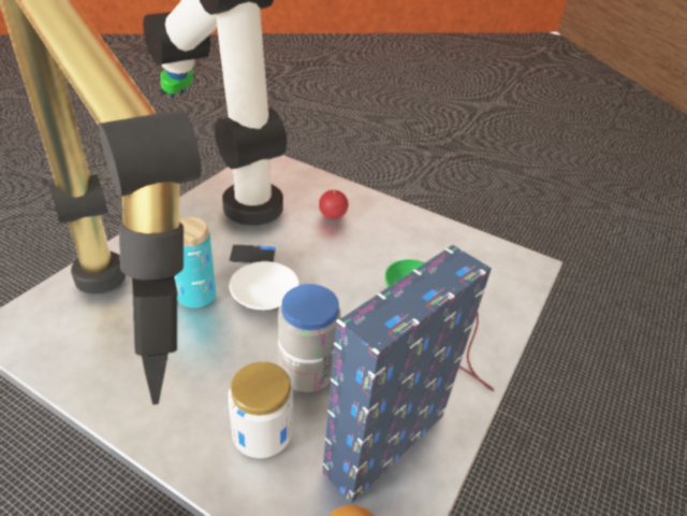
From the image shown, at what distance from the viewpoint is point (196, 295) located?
92.9 cm

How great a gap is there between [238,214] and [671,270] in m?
1.849

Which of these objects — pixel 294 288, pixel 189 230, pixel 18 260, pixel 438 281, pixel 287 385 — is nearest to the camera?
pixel 438 281

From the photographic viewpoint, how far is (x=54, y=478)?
1342 mm

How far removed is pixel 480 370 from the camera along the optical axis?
895mm

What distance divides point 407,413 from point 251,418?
196 millimetres

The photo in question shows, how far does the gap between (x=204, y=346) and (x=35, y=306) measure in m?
0.306

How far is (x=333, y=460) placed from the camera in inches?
27.36

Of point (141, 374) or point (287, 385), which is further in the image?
point (141, 374)

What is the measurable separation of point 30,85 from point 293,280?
1.650 ft

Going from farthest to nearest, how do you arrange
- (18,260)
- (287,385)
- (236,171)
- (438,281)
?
(18,260) → (236,171) → (287,385) → (438,281)

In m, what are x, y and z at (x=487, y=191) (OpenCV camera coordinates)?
(0.668, -0.306, 2.520)

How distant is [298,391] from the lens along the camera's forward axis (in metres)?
0.836

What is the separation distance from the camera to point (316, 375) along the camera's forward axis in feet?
2.649

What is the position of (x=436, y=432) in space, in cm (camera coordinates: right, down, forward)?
(13.6, 25.6, 79.9)

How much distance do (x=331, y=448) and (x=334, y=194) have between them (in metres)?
0.602

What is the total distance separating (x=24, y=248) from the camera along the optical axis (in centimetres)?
198.1

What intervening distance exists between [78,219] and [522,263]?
32.77 inches

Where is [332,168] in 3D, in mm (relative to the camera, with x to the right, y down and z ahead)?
(-53, -425, 2578)

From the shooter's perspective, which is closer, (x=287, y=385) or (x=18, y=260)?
(x=287, y=385)

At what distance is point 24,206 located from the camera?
2172 mm

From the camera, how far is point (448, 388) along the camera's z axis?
0.760 meters

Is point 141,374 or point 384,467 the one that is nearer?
point 384,467
